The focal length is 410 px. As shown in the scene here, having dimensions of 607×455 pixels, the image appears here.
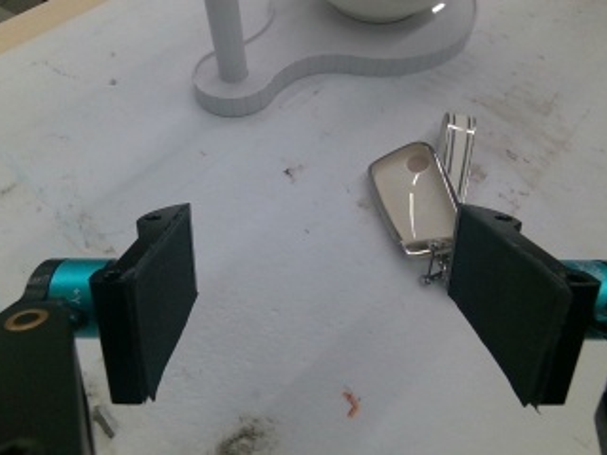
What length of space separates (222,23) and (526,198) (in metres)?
0.213

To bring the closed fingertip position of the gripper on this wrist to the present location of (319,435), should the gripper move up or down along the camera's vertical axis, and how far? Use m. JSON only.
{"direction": "down", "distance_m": 0.085}

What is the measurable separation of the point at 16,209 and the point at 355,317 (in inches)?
8.24

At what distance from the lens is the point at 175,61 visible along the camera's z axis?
311 mm

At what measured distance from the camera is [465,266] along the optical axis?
0.109 metres

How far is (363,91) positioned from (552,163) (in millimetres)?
134

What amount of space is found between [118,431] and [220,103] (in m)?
0.201

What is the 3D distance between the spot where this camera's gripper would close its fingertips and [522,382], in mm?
55

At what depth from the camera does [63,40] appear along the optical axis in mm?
322

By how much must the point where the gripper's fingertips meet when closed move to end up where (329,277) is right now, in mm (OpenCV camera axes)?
(9, 20, 110)

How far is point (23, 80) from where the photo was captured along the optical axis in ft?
0.974

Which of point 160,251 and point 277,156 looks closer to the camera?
point 160,251

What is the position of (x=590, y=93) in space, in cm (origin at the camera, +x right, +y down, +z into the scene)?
(20.8, -9.7, 30.5)

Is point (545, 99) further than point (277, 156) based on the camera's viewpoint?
Yes

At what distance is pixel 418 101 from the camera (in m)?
0.295

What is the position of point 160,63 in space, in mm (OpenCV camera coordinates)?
(-110, -126, 310)

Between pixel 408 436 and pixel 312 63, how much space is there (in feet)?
0.807

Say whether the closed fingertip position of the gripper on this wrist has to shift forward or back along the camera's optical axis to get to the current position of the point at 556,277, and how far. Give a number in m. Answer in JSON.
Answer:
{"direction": "back", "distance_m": 0.039}

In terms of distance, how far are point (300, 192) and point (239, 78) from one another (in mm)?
95

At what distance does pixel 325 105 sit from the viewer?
291mm

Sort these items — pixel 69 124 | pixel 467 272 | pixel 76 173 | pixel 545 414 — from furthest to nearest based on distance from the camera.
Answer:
pixel 69 124 > pixel 76 173 > pixel 545 414 > pixel 467 272

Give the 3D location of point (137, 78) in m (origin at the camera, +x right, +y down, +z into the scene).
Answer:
(-0.124, -0.111, 0.300)

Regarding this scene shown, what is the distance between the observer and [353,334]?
20.8 cm

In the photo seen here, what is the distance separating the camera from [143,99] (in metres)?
0.290

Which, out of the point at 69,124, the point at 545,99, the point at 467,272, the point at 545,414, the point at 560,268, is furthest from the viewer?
the point at 545,99

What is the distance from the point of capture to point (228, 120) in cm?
28.1

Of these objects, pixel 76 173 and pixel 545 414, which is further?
pixel 76 173
